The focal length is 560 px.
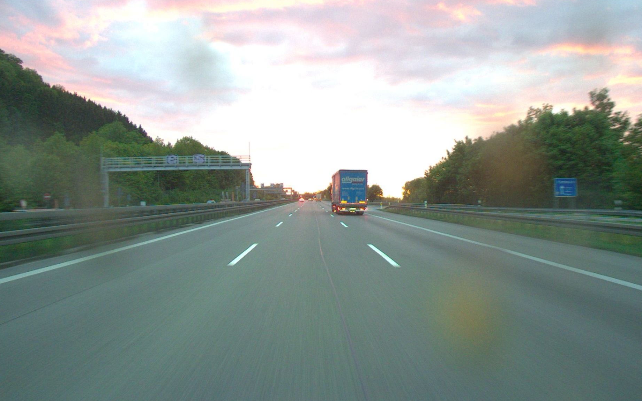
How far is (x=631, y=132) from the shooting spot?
51560 millimetres

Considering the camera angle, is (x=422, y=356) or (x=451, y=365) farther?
(x=422, y=356)

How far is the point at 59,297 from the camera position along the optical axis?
8581mm

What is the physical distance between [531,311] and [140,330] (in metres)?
5.17

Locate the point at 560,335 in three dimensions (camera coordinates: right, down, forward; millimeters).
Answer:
(2703, 1459, 6367)

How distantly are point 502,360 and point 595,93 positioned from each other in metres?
69.0

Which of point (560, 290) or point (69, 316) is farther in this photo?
point (560, 290)

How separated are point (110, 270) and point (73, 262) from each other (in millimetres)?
2153

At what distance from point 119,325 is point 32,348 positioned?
121 cm

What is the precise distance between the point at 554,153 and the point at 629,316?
55.4m

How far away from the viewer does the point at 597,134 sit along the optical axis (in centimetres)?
5974

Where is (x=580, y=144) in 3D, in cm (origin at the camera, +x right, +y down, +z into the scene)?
(2716, -556, 5886)

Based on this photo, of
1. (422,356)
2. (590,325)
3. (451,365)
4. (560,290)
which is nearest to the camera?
(451,365)

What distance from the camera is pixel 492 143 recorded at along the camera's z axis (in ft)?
236

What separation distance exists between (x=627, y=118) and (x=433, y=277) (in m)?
61.7

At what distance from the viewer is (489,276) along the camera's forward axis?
37.0 feet

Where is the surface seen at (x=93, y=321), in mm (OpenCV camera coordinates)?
(-2854, 1443, 7080)

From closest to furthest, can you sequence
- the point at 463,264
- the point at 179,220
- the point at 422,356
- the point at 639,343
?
1. the point at 422,356
2. the point at 639,343
3. the point at 463,264
4. the point at 179,220

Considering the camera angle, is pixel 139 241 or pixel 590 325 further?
pixel 139 241

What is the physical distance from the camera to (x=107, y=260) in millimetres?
13865

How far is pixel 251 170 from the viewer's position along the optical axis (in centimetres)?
7678

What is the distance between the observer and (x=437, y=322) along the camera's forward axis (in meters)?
7.00

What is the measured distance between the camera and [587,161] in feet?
206
